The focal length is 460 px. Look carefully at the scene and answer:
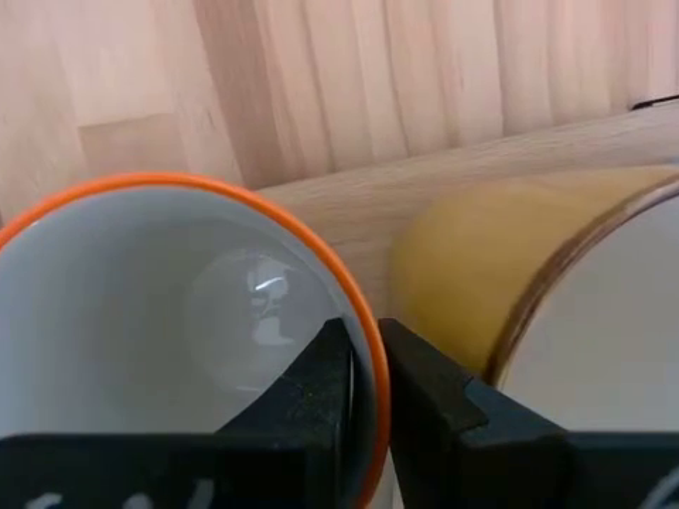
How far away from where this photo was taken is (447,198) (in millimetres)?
193

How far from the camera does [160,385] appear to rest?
0.471ft

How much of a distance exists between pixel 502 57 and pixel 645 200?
17.2 cm

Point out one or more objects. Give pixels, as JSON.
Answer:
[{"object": "yellow mug", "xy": [539, 269]}]

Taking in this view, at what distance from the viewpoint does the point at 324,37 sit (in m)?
0.220

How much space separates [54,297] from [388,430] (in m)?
0.085

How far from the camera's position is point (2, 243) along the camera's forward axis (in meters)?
0.091

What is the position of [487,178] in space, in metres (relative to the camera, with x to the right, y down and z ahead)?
(0.063, -0.032, 0.199)

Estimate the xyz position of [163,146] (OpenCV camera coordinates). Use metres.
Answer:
(-0.085, -0.052, 0.219)

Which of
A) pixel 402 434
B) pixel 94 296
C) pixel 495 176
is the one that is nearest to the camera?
pixel 402 434

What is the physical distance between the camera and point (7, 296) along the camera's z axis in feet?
0.319

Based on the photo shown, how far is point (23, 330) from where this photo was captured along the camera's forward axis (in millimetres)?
103

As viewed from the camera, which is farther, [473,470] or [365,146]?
[365,146]

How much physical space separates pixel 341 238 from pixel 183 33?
0.401ft

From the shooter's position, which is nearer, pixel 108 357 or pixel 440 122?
pixel 108 357

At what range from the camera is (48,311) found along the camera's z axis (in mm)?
109

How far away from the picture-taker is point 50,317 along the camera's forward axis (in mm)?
110

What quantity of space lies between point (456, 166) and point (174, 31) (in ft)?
0.470
